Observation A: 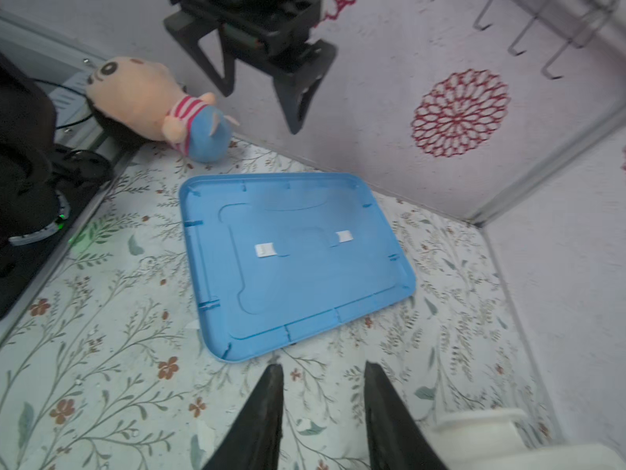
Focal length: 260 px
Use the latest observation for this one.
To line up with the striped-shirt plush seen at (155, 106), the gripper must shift left.
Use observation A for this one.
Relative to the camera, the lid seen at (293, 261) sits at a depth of 15 inches.
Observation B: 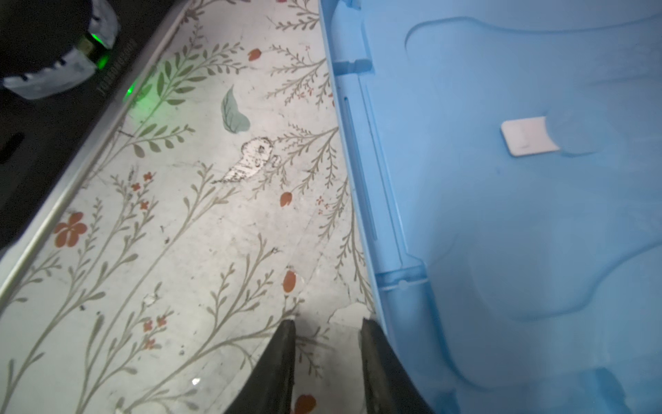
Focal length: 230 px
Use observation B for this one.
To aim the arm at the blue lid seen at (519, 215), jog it 4 inches to the right and 1 inch up.
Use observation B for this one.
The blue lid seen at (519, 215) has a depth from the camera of 4 inches.
